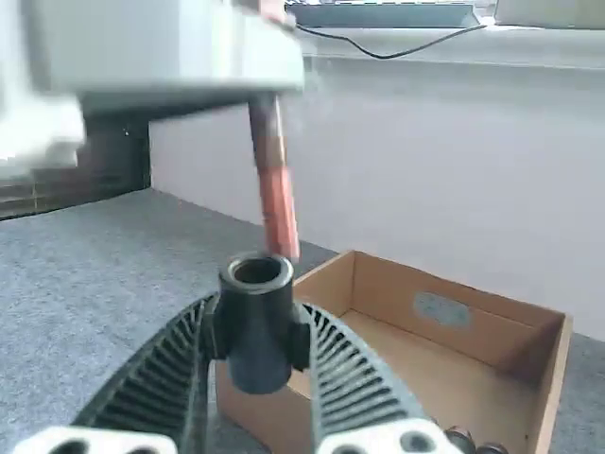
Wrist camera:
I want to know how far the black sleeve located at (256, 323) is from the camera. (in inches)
Somewhere near 4.2 in.
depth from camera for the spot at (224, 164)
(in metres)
Somewhere near 0.642 m.
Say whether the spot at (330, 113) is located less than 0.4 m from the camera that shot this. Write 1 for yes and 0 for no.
0
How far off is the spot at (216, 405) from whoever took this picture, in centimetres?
It's 29.8 cm away.
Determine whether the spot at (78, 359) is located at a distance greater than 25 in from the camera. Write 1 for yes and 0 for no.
0
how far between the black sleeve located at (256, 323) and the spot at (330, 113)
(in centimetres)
~44.3 cm
